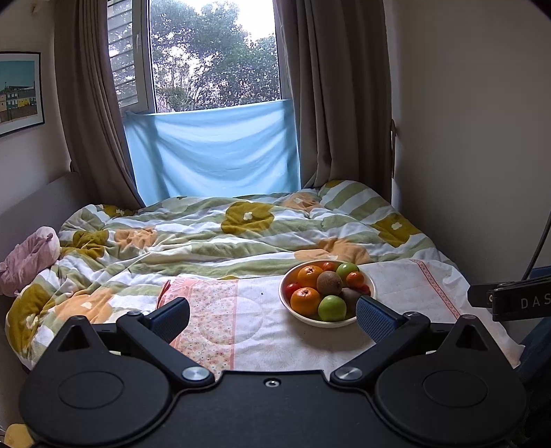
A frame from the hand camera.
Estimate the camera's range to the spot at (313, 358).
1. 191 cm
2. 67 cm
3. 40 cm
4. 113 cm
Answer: 3
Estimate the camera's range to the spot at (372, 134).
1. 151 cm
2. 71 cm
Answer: 1
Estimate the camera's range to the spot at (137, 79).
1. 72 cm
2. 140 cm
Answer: 2
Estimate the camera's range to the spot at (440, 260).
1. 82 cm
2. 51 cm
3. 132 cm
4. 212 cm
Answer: 1
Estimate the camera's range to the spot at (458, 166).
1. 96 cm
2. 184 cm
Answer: 1
